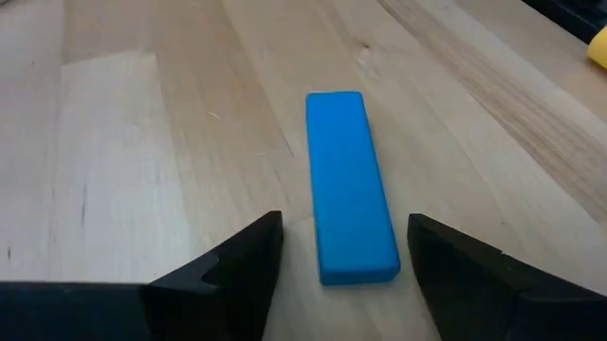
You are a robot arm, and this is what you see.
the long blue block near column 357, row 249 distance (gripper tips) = 0.021 metres
